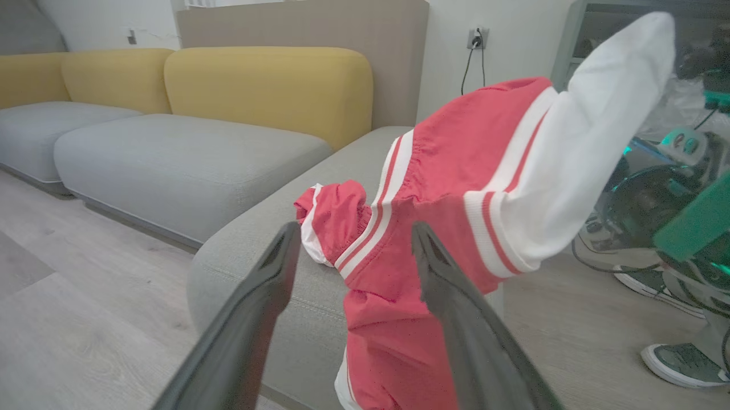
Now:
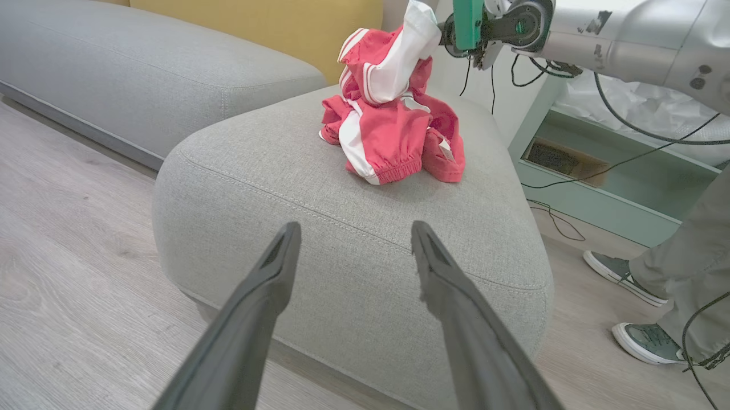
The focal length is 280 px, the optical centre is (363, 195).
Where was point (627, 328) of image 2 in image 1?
[657, 350]
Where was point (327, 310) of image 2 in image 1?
[309, 371]
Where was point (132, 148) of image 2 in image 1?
[180, 236]
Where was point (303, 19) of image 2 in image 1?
[302, 98]
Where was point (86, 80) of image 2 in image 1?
[141, 190]
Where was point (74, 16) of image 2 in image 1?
[128, 138]
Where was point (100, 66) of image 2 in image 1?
[149, 179]
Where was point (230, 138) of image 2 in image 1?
[232, 240]
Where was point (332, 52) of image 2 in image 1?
[331, 121]
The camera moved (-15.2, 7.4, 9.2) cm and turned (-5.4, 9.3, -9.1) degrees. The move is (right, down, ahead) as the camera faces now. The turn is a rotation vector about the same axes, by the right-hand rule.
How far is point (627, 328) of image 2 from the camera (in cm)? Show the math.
In image 1: (657, 350)
Lens distortion: too large to triangulate
Estimated depth ≈ 71.3 cm
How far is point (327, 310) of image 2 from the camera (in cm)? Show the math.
In image 1: (309, 371)
Lens distortion: small
Without the rotation = (309, 371) rotated by (5.4, -9.3, 9.1) degrees = (239, 330)
Parallax in x = 239 - 327 = -88 px
Pixels from centre = 239 - 363 = -124 px
Depth = (focal length × move right - pixels from centre × move ahead) / parallax = (280 × (-15.2) - (-124) × 9.2) / (-88) = (-4256 - (-1140.8)) / (-88) = -3115.2 / (-88) = 35.4 cm
